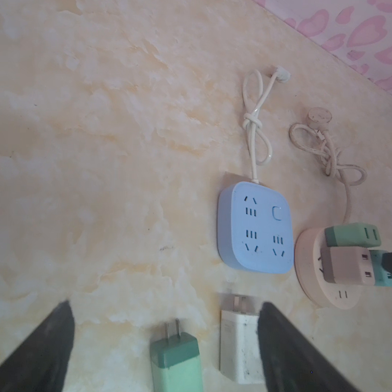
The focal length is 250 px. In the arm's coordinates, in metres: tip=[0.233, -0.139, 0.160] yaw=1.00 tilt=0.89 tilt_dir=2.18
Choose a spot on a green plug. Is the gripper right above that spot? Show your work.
Green plug: at (177, 360)
Going straight down, the gripper lands at: (87, 290)
Offset right in the image ≈ 0.078 m
Offset up in the image ≈ -0.055 m
Image right, in the arm's axes = (cos(yaw), sin(yaw)) = (cos(1.00), sin(1.00)) = (0.540, 0.841)
Image up, in the arm's axes = (-sin(yaw), cos(yaw)) = (-0.841, 0.540)
Move = offset right * image right + offset up * image up = 0.078 * (0.540, 0.841) + (-0.055) * (-0.841, 0.540) = (0.088, 0.036) m
New position = tip + move = (0.233, -0.139) + (0.088, 0.036) = (0.321, -0.103) m
Distance to move = sqrt(0.088^2 + 0.036^2) = 0.095 m
Lined up (within 0.02 m)? 0.095 >= 0.02, so no
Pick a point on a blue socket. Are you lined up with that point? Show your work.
Blue socket: at (254, 227)
Going straight down, the gripper lands at: (87, 290)
Offset right in the image ≈ 0.181 m
Offset up in the image ≈ 0.059 m
Image right, in the arm's axes = (cos(yaw), sin(yaw)) = (cos(1.00), sin(1.00)) = (0.540, 0.841)
Image up, in the arm's axes = (-sin(yaw), cos(yaw)) = (-0.841, 0.540)
Move = offset right * image right + offset up * image up = 0.181 * (0.540, 0.841) + 0.059 * (-0.841, 0.540) = (0.048, 0.184) m
New position = tip + move = (0.233, -0.139) + (0.048, 0.184) = (0.281, 0.045) m
Distance to move = sqrt(0.048^2 + 0.184^2) = 0.190 m
Lined up (within 0.02 m)? 0.190 >= 0.02, so no
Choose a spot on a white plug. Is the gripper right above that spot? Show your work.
White plug: at (238, 345)
Going straight down, the gripper lands at: (87, 290)
Offset right in the image ≈ 0.144 m
Offset up in the image ≈ -0.051 m
Image right, in the arm's axes = (cos(yaw), sin(yaw)) = (cos(1.00), sin(1.00)) = (0.540, 0.841)
Image up, in the arm's axes = (-sin(yaw), cos(yaw)) = (-0.841, 0.540)
Move = offset right * image right + offset up * image up = 0.144 * (0.540, 0.841) + (-0.051) * (-0.841, 0.540) = (0.121, 0.094) m
New position = tip + move = (0.233, -0.139) + (0.121, 0.094) = (0.354, -0.045) m
Distance to move = sqrt(0.121^2 + 0.094^2) = 0.153 m
Lined up (within 0.02 m)? 0.153 >= 0.02, so no
